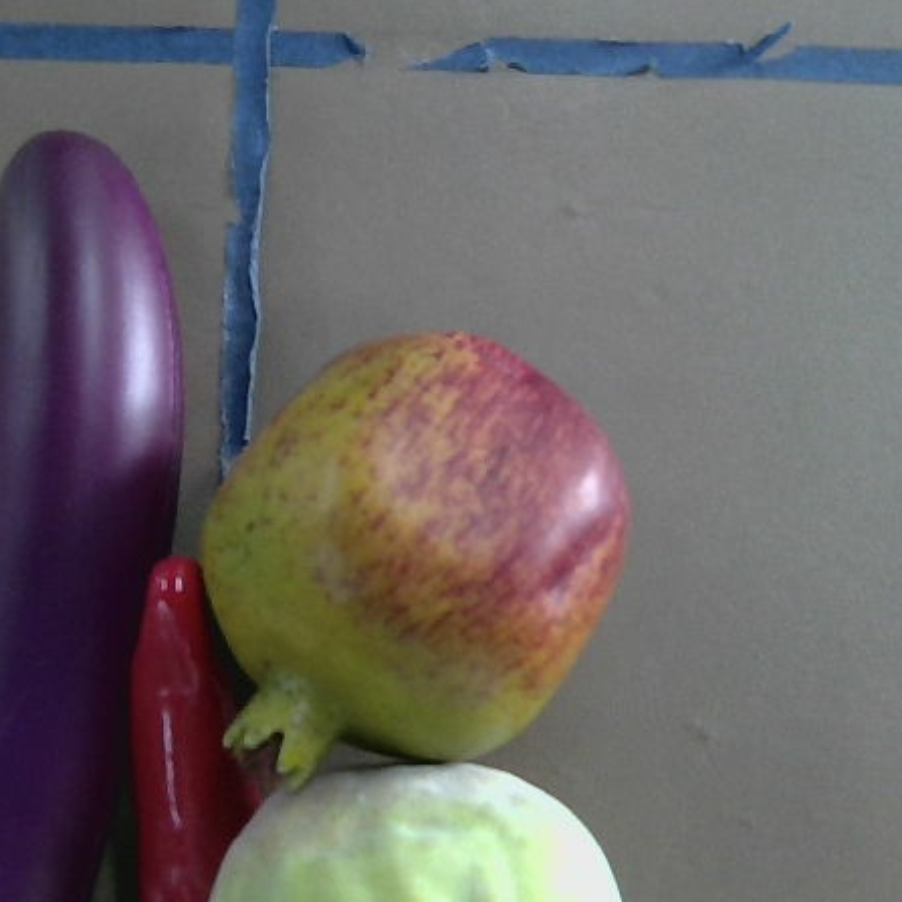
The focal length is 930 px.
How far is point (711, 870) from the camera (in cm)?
20.5
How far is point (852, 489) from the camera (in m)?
0.221
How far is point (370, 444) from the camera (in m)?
0.148
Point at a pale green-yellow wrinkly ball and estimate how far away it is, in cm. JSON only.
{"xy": [400, 852], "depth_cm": 14.5}
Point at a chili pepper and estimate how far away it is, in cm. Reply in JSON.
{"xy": [194, 792], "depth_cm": 17.2}
